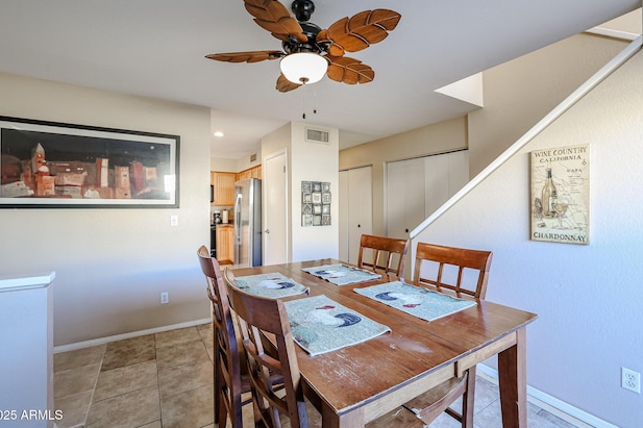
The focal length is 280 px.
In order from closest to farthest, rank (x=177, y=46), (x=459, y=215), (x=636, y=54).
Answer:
(x=636, y=54)
(x=177, y=46)
(x=459, y=215)

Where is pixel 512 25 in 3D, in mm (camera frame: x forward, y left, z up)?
(1667, -1142, 1128)

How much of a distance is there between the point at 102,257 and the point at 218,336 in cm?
185

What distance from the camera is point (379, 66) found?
213 centimetres

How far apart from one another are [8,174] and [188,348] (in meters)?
2.02

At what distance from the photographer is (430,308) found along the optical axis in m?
1.23

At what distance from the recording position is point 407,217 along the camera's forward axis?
13.5 feet

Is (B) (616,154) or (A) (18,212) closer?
(B) (616,154)

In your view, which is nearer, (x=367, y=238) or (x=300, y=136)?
(x=367, y=238)

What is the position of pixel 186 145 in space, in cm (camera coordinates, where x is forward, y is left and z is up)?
(292, 142, 72)

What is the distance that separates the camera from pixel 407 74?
2.27 m

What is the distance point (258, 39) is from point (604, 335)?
2703mm

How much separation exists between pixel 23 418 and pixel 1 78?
253cm

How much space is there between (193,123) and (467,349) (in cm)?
307

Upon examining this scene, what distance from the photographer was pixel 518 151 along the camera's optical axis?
192cm

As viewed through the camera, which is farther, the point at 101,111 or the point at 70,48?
the point at 101,111

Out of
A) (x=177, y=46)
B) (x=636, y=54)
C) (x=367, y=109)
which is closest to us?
(x=636, y=54)

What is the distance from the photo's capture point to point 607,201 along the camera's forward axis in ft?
5.12

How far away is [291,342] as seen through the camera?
74cm

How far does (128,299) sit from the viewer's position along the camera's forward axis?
106 inches

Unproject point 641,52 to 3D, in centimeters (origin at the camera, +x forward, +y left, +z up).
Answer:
(142, -163, 82)

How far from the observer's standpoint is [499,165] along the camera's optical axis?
2002 mm

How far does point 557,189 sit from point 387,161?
281cm
